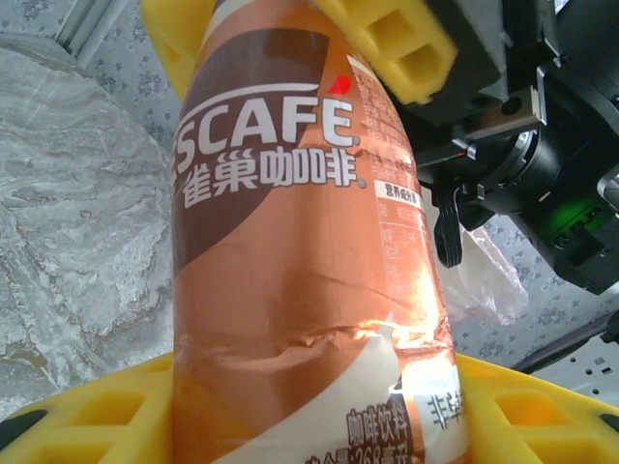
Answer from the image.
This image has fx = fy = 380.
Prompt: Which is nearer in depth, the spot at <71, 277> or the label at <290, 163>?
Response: Going with the label at <290, 163>.

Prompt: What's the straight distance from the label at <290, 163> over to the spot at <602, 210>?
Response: Best guess: 19.1 centimetres.

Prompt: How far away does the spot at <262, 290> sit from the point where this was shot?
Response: 6.0 centimetres from the camera.

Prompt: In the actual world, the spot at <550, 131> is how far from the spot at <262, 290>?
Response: They're about 18.1 centimetres apart.

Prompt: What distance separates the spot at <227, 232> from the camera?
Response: Somewhere near 6.4 centimetres.

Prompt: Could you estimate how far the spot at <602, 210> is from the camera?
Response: It's about 18.7 centimetres away.

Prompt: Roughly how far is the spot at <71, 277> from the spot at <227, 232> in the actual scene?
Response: That's roughly 37.7 centimetres.

